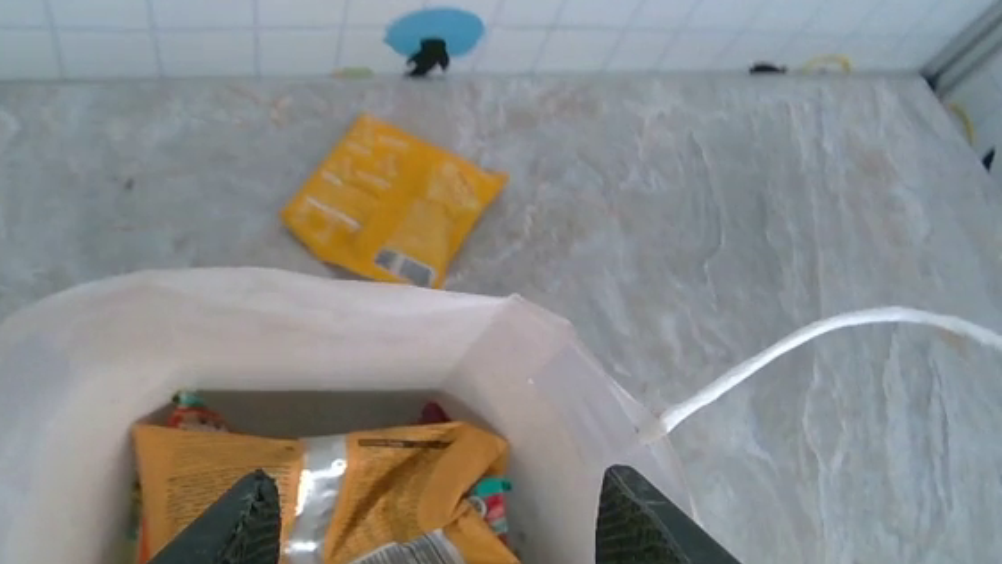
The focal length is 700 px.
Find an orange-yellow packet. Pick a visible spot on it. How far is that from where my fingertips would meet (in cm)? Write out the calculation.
Where the fingertips would meet: pixel (439, 504), depth ≈ 9.6 cm
Orange-yellow packet: pixel (389, 207), depth ≈ 52.8 cm
Ahead = object depth − fingertip depth = 52.8 − 9.6 = 43.2 cm
Right of the fingertips ≈ -3.1 cm
Down from the fingertips ≈ -7.5 cm
Distance = √(ahead² + right² + down²) = √(43.2² + (-3.1)² + (-7.5)²) = 44.0 cm
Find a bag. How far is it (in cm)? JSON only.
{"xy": [6, 550], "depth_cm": 20.3}
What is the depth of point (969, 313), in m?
0.623
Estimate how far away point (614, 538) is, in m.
0.086
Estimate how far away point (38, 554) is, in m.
0.219
